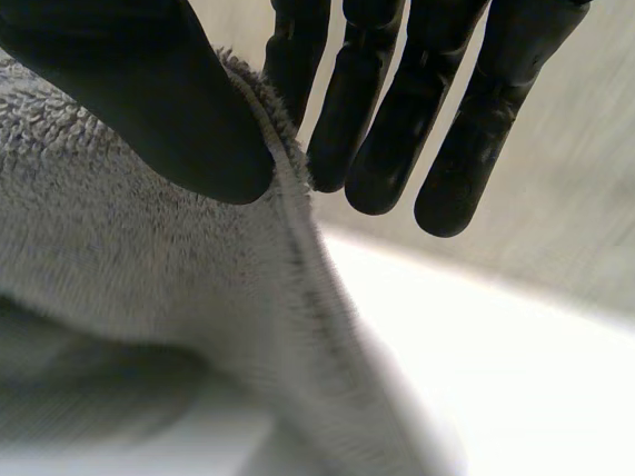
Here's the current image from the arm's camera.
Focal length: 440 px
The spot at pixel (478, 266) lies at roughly 0.570 m from the camera.
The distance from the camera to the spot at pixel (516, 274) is 0.566 m.
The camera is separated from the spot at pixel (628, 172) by 0.514 m.
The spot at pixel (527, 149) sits 0.548 m from the camera.
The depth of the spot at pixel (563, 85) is 0.518 m.
